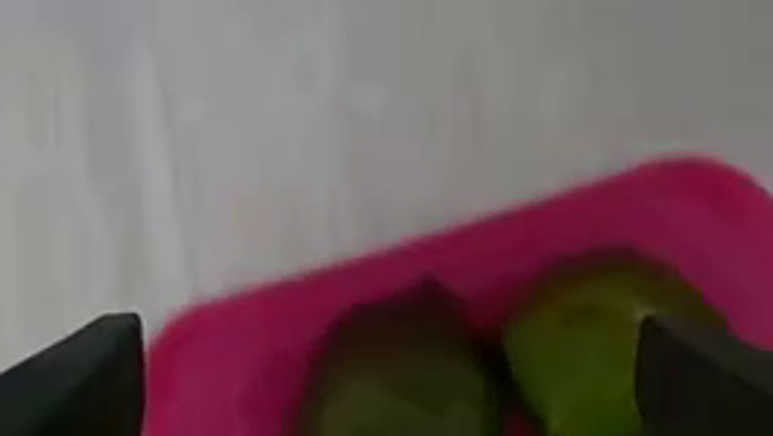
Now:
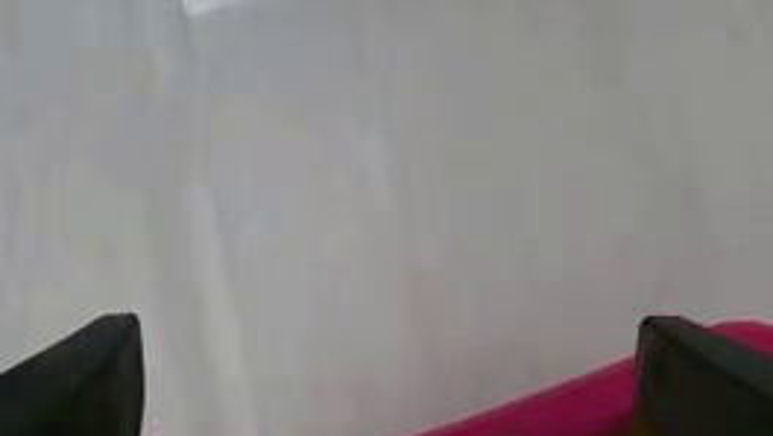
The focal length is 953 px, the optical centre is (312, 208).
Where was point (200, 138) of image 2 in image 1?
out of view
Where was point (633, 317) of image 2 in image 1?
[572, 181]
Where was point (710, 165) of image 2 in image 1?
[657, 33]
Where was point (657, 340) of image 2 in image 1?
on the gripper
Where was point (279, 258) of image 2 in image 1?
[219, 115]
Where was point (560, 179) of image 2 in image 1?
[506, 43]
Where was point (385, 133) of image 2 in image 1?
out of view
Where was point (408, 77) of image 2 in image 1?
out of view
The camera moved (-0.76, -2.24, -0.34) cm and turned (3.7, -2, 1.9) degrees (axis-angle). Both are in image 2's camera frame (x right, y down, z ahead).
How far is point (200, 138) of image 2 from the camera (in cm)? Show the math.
Match in image 1: out of view, so can't triangulate
Depth: about 27.9 cm
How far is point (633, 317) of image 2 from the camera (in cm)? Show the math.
Match in image 1: (572, 181)
Lens distortion: small
With the camera's turn undone = (572, 181) rotated by (-3.7, 2, -1.9) degrees = (608, 233)
Parallax in y = 233 - 317 = -84 px
Pixels from centre = 233 - 208 = 25 px
Depth = (focal length * move down - pixels from centre * move ahead) / parallax = (953 * (-2.24) - 25 * (-0.34)) / (-84) = (-2134.72 - (-8.5)) / (-84) = -2126.22 / (-84) = 25.3 cm
